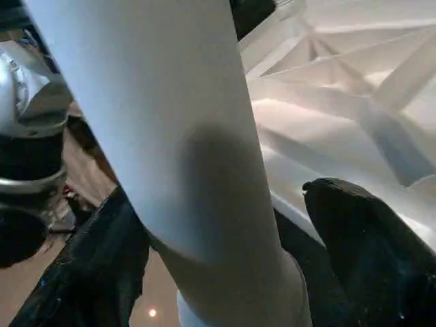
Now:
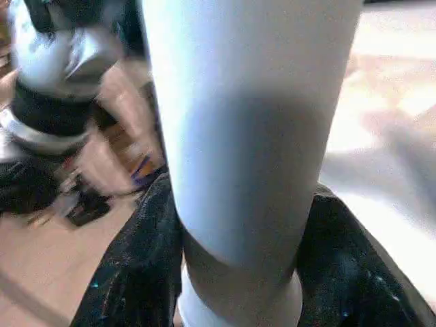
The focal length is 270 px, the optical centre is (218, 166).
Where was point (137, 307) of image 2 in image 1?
on the gripper
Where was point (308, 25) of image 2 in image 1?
[193, 50]
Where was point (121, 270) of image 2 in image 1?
on the gripper
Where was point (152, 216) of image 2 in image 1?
on the gripper
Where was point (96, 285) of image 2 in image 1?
on the gripper
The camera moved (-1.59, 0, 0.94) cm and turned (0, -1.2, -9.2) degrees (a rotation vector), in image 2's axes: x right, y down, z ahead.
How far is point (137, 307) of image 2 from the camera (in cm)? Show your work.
Same point in image 1: it moves with the camera, so can't triangulate
Estimated depth ≈ 6.1 cm
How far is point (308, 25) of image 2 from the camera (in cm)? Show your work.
Same point in image 1: (193, 50)
Lens distortion: small
Without the rotation = (193, 50) rotated by (0, 1.2, 9.2) degrees = (218, 48)
Disparity in x = 218 - 308 = -90 px
Pixels from centre = 218 - 218 = 0 px
Depth = (focal length · move right - pixels from centre · move ahead) / disparity = (270 · (-1.59) - 0 · 0.94) / (-90) = (-429.3 - 0) / (-90) = -429.3 / (-90) = 4.8 cm
